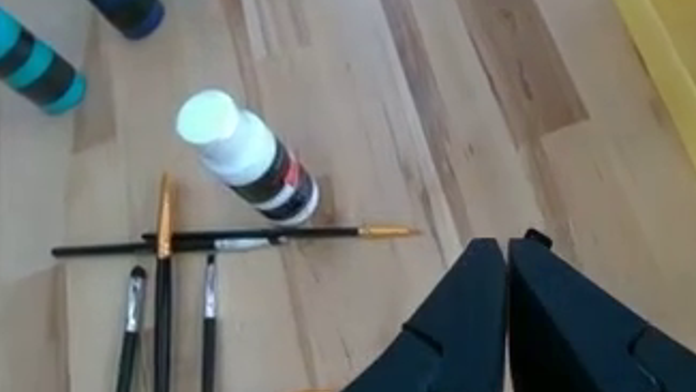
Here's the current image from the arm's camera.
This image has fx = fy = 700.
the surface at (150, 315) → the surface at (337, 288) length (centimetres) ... 11
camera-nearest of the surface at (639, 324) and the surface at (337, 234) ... surface at (639, 324)
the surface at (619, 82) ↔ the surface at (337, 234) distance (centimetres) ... 17
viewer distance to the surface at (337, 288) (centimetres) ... 37
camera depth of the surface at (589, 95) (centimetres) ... 36
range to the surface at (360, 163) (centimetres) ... 39
